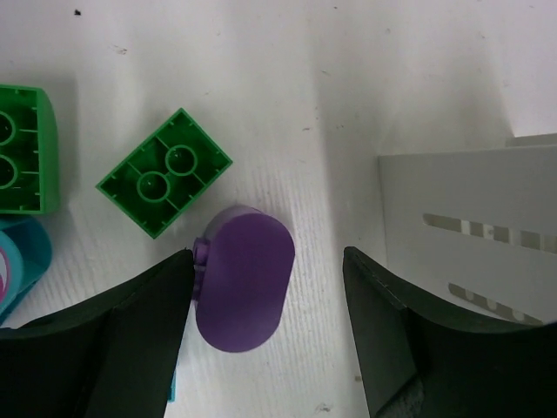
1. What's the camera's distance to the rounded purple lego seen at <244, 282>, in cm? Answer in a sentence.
From where the picture was taken, the rounded purple lego seen at <244, 282> is about 14.5 centimeters away.
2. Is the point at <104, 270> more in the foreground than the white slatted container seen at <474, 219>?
No.
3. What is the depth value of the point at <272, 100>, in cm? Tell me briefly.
The point at <272, 100> is at a depth of 17.5 centimeters.
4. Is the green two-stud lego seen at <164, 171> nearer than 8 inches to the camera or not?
Yes.
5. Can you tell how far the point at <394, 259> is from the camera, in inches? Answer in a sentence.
The camera is separated from the point at <394, 259> by 7.8 inches.
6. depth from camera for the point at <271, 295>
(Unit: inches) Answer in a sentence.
The distance from the camera to the point at <271, 295> is 5.9 inches.
